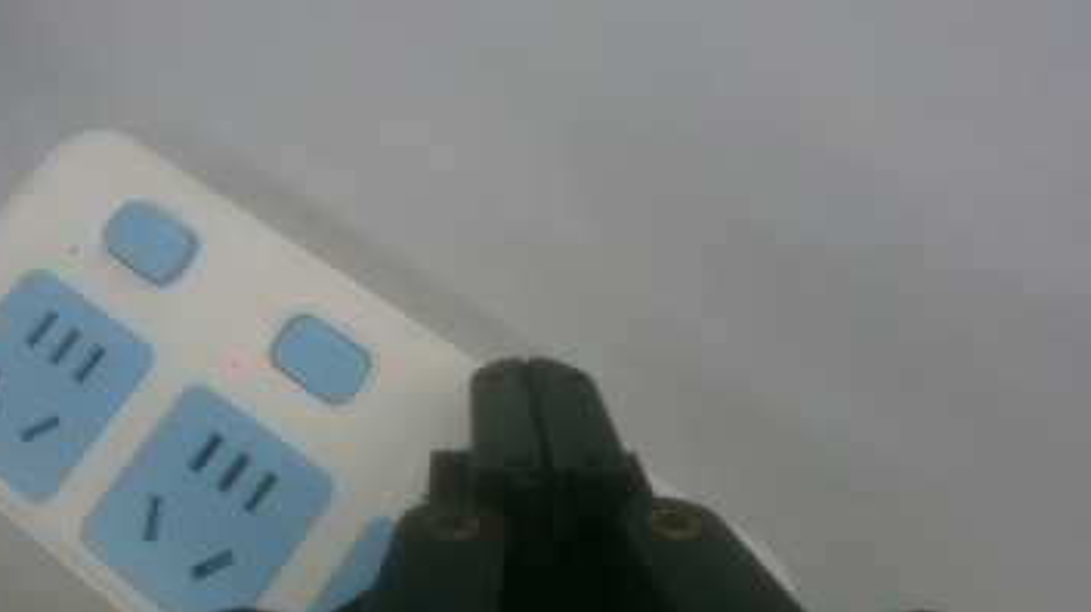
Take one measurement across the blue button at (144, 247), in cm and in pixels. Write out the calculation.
Real size ≈ 1.2 cm
Opposite edges: (130, 264), (171, 217)
Apparent size = sqrt((171 - 130)^2 + (264 - 217)^2) = 62 px
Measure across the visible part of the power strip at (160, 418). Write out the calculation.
Real size ≈ 6.9 cm
Opposite edges: (60, 555), (289, 244)
Apparent size = sqrt((289 - 60)^2 + (555 - 244)^2) = 386 px
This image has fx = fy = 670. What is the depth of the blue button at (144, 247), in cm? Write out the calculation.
Distance from the camera = focal length * real size / apparent size = 670 * 1.2 / 62 = 13.0 cm
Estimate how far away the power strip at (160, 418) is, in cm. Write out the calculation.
Distance from the camera = focal length * real size / apparent size = 670 * 6.9 / 386 = 12.0 cm
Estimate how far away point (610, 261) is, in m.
0.155
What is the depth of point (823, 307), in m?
0.149
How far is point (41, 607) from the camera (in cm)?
14.5
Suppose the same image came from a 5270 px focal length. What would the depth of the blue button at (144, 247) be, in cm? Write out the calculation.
Distance from the camera = focal length * real size / apparent size = 5270 * 1.2 / 62 = 102.0 cm
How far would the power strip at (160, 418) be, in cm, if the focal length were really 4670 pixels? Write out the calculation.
Distance from the camera = focal length * real size / apparent size = 4670 * 6.9 / 386 = 83.5 cm
